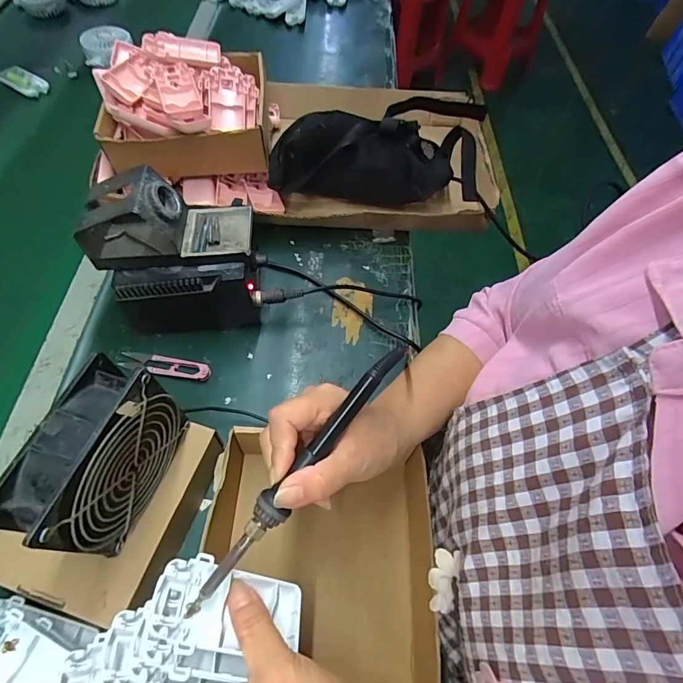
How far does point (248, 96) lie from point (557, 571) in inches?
24.12

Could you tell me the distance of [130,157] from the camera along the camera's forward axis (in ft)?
1.811

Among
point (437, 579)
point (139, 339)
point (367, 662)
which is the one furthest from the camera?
point (139, 339)

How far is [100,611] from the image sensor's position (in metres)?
0.312

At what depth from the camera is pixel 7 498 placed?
0.255 metres

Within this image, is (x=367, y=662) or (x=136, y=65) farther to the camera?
(x=136, y=65)

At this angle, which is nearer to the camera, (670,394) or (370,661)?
(670,394)

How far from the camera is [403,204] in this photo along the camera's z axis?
629 mm

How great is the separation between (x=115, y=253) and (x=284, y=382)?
0.227m

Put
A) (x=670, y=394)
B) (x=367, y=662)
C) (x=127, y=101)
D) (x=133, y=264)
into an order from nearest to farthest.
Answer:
(x=670, y=394) < (x=367, y=662) < (x=133, y=264) < (x=127, y=101)

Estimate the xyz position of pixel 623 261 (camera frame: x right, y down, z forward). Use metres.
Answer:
(0.165, -0.047, 0.245)

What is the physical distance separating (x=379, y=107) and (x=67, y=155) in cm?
57.8

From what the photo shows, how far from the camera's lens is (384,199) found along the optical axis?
0.626 metres

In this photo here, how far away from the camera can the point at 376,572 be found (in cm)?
38.3

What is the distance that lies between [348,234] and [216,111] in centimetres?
23.4

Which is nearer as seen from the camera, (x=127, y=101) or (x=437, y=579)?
(x=437, y=579)

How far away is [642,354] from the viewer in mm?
221

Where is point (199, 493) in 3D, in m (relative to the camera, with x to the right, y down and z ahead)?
(-0.138, 0.148, 0.406)

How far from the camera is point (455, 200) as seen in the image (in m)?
0.639

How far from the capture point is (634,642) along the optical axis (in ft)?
0.598

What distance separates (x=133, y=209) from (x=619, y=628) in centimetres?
45.1

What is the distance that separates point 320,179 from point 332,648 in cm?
54.2

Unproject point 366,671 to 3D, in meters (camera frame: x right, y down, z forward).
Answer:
(0.020, 0.269, 0.342)
